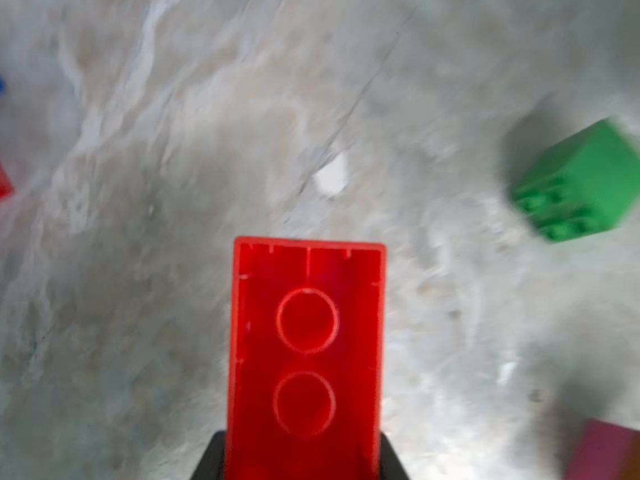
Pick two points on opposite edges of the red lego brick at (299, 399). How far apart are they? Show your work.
Physical size ≈ 3.1 cm
Endpoints: (229, 397), (379, 402)
Size in pixels = √((379 - 229)² + (402 - 397)²) = 150 px
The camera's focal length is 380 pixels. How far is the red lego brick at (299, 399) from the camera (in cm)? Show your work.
Depth = focal length × physical size / size in pixels = 380 × 3.1 / 150 = 7.9 cm
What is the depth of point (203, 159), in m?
0.164
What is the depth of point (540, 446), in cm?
16.5
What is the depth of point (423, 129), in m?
0.186
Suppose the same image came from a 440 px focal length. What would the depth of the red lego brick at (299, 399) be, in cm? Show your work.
Depth = focal length × physical size / size in pixels = 440 × 3.1 / 150 = 9.1 cm
